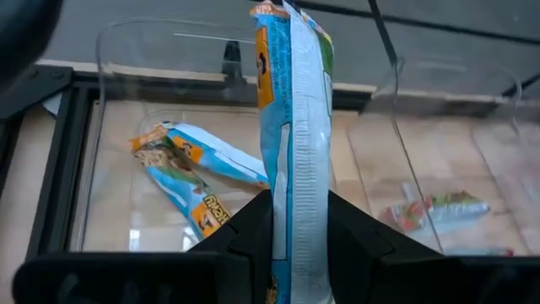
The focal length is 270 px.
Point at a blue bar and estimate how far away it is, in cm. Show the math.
Location: (297, 127)
Endpoints: (262, 154), (329, 149)
Size in pixels = √((329 - 262)² + (154 - 149)²) = 67 px
True size ≈ 2.3 cm
Distance = focal length · true size / size in pixels = 270 · 2.3 / 67 = 9.3 cm
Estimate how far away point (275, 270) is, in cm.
8.9
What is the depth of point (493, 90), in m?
0.449
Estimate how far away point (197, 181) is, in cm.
25.2
